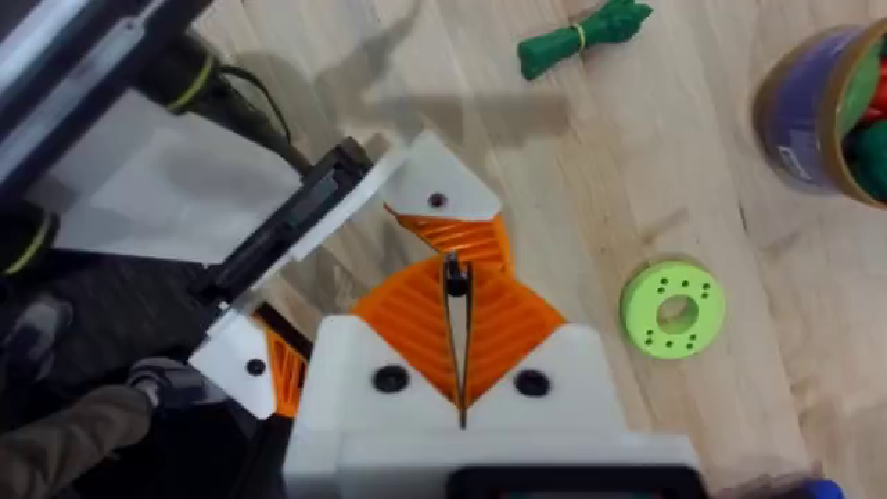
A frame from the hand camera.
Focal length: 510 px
(1) Teleop here, how wide is the green disc at <672, 334> so I can set the jaws? [mm] Tell me briefly.
Solution: About 90mm, judging by the image.
(2) Report the depth value at the green disc at <672, 334>. [mm] Tell me briefly.
Solution: I'd estimate 447mm.
